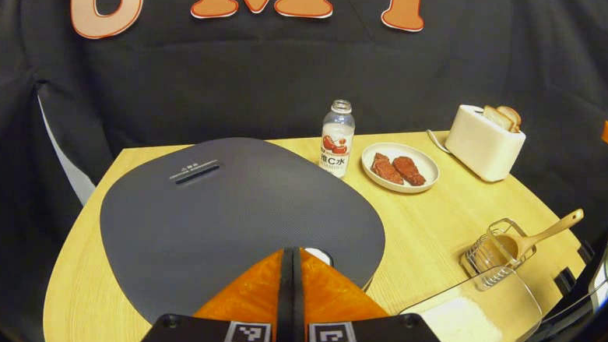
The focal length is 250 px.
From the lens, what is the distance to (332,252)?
0.162 metres

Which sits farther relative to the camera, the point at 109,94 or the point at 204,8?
the point at 109,94

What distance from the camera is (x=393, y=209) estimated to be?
47.4 centimetres

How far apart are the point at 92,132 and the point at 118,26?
0.451m

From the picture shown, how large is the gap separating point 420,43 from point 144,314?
0.856 metres

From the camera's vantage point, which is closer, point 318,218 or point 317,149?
point 318,218

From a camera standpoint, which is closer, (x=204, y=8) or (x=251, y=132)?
(x=204, y=8)

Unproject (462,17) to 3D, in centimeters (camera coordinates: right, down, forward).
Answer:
(53.8, -55.0, 54.0)

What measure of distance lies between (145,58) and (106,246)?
60.1 centimetres

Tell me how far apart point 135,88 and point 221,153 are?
1.776ft

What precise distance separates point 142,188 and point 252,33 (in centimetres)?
51.5

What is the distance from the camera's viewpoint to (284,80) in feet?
2.043

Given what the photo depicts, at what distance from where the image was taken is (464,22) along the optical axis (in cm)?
55.5

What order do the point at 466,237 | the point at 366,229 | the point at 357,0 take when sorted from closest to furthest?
the point at 366,229 < the point at 466,237 < the point at 357,0

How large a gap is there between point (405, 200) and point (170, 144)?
0.690m

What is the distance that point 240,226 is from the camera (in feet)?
0.575

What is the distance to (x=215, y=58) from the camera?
0.542 metres

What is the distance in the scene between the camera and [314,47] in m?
0.571

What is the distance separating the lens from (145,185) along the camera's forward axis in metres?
0.199

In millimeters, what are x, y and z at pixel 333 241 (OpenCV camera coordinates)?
(21, 57, 170)

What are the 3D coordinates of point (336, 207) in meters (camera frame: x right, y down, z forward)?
(0.026, 0.034, 0.198)

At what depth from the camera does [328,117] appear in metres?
0.462

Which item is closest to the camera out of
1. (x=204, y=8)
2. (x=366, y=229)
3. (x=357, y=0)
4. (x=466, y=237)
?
(x=366, y=229)
